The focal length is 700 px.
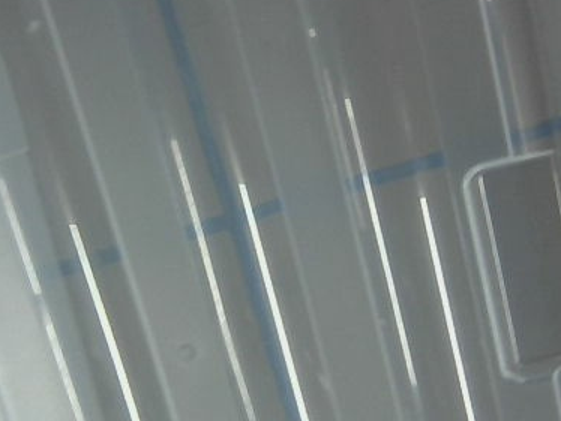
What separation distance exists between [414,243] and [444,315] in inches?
2.09

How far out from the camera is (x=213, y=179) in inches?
17.12

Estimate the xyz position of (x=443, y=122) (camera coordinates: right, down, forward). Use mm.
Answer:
(102, -55, 437)

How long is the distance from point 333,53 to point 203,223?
13.3cm

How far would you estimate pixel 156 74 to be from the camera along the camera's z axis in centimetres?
42.4

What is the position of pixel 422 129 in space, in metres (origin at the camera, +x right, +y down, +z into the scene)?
(0.089, -0.051, 0.437)

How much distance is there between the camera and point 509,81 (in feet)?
1.426

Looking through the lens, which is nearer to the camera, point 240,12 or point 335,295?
point 240,12

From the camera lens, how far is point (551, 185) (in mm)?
446

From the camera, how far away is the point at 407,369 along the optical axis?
0.460 m

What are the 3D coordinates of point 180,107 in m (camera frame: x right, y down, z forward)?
(-0.061, -0.063, 0.427)

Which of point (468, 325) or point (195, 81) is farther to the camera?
point (468, 325)

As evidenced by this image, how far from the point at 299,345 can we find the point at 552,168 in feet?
0.651

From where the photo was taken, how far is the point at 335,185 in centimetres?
43.9

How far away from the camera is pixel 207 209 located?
437mm

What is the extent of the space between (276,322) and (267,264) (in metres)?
0.039

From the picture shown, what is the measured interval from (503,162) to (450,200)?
0.133 feet

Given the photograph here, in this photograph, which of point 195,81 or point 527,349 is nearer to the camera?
point 195,81

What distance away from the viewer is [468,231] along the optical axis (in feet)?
1.469

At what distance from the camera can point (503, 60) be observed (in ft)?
1.419

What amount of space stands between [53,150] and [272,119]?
0.442 feet
